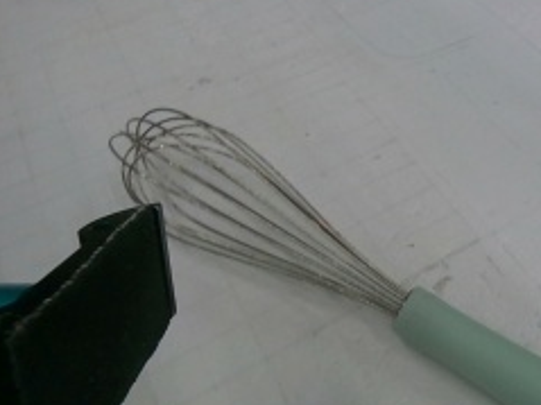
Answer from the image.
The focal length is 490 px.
estimated depth of point column 295, row 154 (cm): 28.4
extra depth of point column 458, row 98 over point column 216, row 378 (cm): 7.8
distance from point column 295, row 154 to point column 195, row 268 (cm): 8.5
distance camera to point column 535, row 100 (cm): 28.5
distance from point column 458, row 98 to point column 207, row 256 (cm): 17.9
